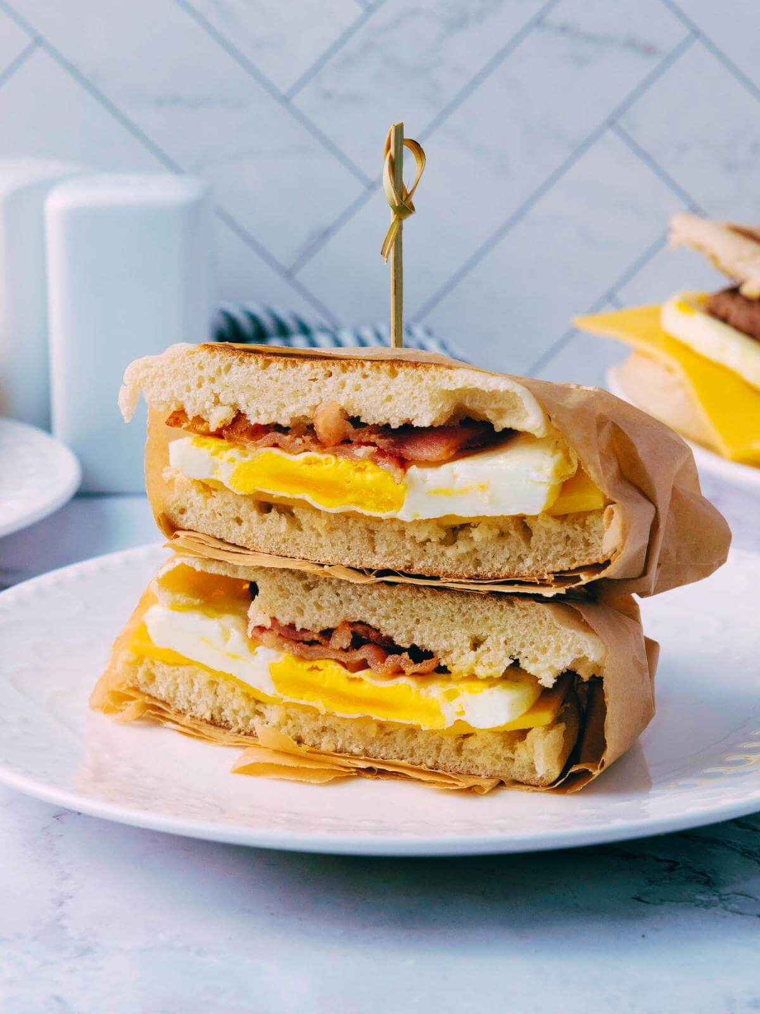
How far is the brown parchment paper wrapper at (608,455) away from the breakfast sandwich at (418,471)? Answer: Best guess: 35 mm.
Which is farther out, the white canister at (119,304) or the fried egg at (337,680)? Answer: The white canister is more distant.
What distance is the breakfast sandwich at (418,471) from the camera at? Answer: It's 348 mm away.
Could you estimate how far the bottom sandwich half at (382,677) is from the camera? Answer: Maybe 362 mm.
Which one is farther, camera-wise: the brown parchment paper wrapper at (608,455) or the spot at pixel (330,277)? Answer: The spot at pixel (330,277) is further away.
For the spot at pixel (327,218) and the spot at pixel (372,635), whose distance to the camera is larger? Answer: The spot at pixel (327,218) is more distant.
